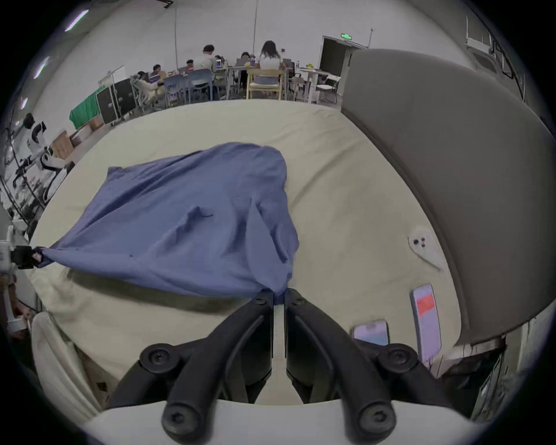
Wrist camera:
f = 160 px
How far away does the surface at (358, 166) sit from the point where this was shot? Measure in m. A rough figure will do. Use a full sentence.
Looking through the camera, the surface at (358, 166) is about 0.48 meters away.

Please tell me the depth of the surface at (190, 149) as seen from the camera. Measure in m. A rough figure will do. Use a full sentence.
The range from the camera to the surface at (190, 149) is 0.48 meters.

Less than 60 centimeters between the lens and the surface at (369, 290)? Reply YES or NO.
YES.

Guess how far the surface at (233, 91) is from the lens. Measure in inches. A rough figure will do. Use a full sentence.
From the lens, the surface at (233, 91) is about 117 inches away.

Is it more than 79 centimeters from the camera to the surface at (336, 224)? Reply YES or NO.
NO.

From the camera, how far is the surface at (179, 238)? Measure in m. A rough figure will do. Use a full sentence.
From the viewpoint of this photo, the surface at (179, 238) is 0.21 meters away.

